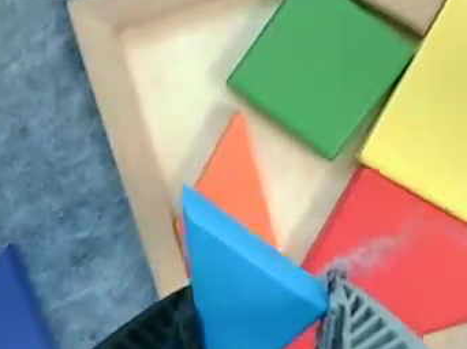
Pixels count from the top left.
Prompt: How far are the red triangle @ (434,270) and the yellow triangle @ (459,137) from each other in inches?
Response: About 1.4 inches.

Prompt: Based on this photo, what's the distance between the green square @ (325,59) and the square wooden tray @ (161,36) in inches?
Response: About 1.8 inches.

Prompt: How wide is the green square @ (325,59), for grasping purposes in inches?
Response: About 1.4 inches.

